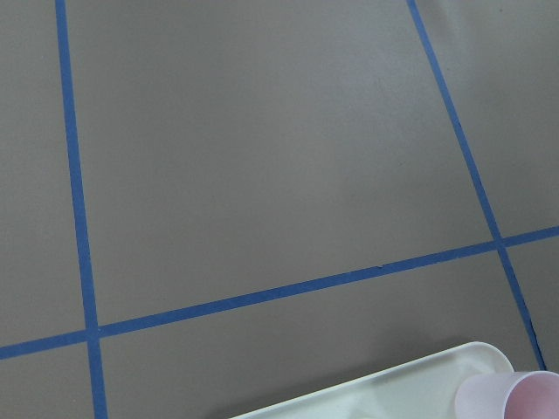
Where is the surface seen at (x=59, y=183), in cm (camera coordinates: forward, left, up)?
(37.8, 20.5, 2.6)

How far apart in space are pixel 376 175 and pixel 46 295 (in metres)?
0.329

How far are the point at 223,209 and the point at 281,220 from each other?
5.8 centimetres

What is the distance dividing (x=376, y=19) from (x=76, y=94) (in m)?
0.343

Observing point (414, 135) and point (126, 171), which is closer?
point (126, 171)

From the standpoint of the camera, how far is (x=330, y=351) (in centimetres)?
36.9

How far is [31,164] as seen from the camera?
0.379m

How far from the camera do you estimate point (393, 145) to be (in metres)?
0.435

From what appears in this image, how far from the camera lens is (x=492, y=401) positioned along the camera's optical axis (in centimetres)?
31.7

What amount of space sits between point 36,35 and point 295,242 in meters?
0.340

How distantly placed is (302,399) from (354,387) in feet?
0.160

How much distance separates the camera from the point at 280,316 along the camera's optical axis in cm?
37.1

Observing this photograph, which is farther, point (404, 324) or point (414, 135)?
point (414, 135)

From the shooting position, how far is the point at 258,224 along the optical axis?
39.2cm

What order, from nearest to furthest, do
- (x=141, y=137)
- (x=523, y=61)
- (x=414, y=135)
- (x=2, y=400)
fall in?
(x=2, y=400), (x=141, y=137), (x=414, y=135), (x=523, y=61)

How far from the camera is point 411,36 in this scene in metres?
0.479

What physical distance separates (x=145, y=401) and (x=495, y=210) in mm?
387

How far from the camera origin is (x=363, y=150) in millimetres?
429

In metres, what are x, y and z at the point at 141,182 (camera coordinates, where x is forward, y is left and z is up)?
(0.388, 0.133, 0.029)

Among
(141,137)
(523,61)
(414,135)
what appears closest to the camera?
(141,137)

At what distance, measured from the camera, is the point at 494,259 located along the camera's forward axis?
415 millimetres

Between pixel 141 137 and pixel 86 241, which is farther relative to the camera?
pixel 141 137

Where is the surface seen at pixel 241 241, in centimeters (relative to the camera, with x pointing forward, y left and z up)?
(38.5, 3.6, -2.8)
